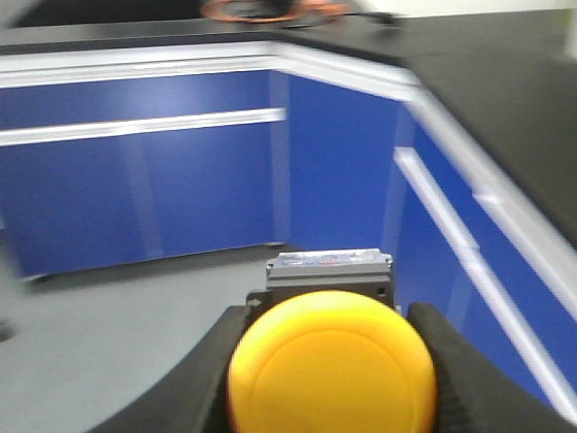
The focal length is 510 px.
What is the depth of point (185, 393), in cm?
8.1
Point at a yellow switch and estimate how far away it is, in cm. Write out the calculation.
Location: (330, 381)
Opposite edges: (228, 385), (436, 385)
Span in the image = 436 - 228 = 208 px
True span ≈ 3.5 cm
Distance = focal length · true span / span in the image = 510 · 3.5 / 208 = 8.6 cm
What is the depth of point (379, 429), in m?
0.09
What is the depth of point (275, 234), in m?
1.74
